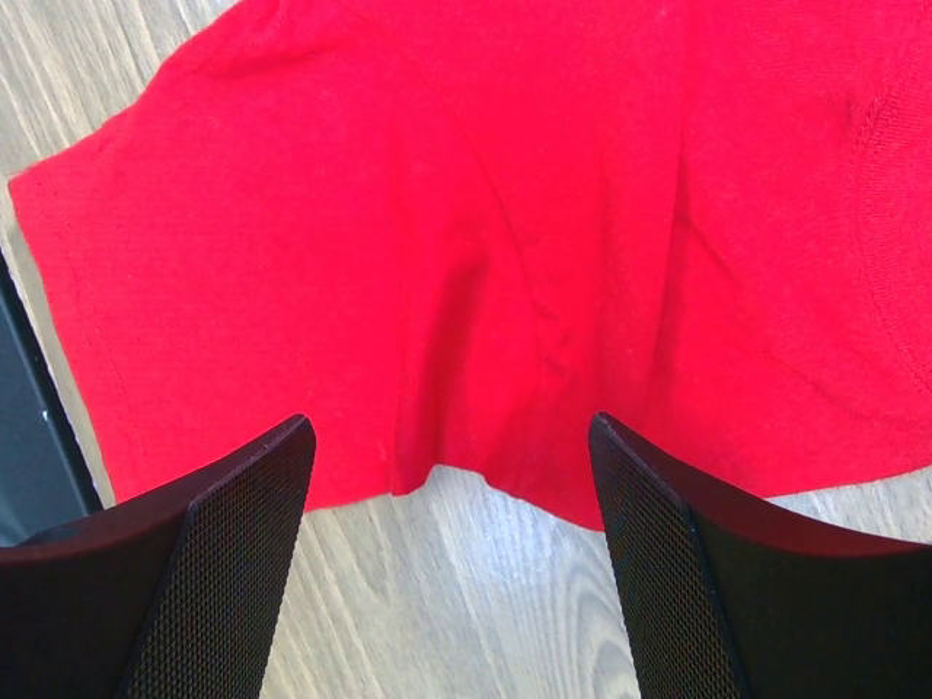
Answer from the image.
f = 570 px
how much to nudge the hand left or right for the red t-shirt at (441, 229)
left 0.3 centimeters

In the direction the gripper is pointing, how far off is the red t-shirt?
7.3 centimeters

